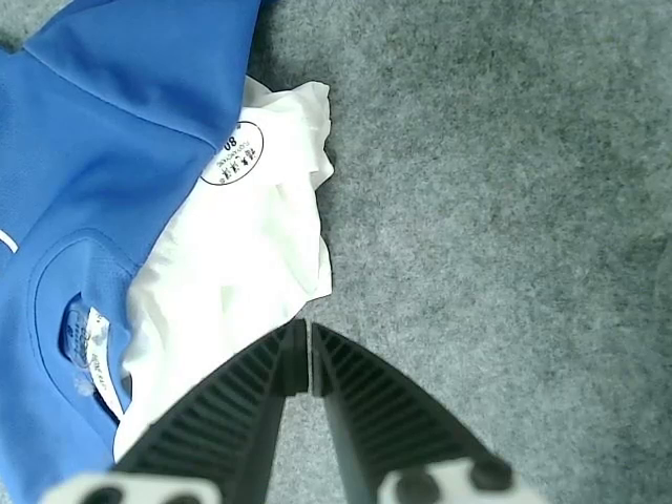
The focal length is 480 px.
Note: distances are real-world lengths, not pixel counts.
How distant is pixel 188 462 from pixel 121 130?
0.484 feet

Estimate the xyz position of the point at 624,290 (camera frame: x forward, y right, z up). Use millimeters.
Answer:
(226, 140, -21)

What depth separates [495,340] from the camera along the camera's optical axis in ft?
0.78

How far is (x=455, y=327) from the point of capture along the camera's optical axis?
0.778 feet

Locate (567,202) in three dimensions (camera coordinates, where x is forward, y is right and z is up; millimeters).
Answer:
(217, 108, 20)

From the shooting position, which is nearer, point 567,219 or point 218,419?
point 218,419

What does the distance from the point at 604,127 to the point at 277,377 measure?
0.18 meters

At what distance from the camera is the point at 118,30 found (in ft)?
0.62

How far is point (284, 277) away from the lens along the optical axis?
204 mm

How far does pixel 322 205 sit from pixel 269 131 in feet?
0.15

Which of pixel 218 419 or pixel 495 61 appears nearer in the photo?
pixel 218 419

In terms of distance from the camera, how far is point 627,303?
0.750 ft

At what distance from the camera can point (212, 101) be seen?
0.19 metres

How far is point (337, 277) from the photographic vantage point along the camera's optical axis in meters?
0.23

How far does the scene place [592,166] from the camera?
0.695ft

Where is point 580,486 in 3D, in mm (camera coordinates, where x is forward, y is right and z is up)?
(261, 138, -131)

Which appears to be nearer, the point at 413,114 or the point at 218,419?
the point at 218,419

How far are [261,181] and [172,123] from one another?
41mm

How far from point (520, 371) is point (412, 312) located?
6.3 centimetres

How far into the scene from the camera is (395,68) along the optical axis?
207mm

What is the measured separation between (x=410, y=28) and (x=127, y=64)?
0.380 feet
